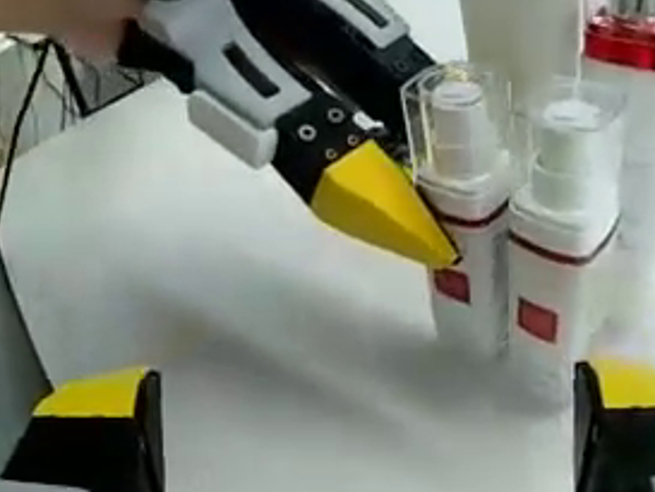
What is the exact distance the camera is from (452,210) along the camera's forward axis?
151 mm

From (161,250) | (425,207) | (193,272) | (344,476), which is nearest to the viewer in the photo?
(425,207)

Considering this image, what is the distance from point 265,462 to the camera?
193 mm

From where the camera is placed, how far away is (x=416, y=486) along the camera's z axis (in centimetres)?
17.1

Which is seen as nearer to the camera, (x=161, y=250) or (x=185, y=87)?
(x=185, y=87)

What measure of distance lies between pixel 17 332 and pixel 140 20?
10.04 inches

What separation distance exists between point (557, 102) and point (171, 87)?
570 mm

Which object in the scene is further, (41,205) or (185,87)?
(41,205)

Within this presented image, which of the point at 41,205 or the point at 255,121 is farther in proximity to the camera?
the point at 41,205

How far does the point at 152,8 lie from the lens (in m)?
0.153

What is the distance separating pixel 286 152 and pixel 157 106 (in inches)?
18.19

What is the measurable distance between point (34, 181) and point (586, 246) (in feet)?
1.719

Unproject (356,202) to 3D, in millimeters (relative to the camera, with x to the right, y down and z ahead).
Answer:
(9, -13, 152)

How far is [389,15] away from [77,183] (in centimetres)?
37.1

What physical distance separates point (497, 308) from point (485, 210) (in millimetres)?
45

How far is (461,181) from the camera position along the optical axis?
0.146 meters

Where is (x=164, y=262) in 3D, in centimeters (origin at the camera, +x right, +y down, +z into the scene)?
(-10.4, 1.3, 31.5)

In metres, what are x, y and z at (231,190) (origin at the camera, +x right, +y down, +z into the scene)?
(-0.070, -0.039, 0.365)

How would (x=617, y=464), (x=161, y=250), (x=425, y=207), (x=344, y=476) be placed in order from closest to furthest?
(x=617, y=464)
(x=425, y=207)
(x=344, y=476)
(x=161, y=250)

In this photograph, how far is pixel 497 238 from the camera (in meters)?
0.158

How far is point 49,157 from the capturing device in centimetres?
52.0

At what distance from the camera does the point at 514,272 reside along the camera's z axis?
0.483 ft

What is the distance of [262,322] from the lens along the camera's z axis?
0.838 feet
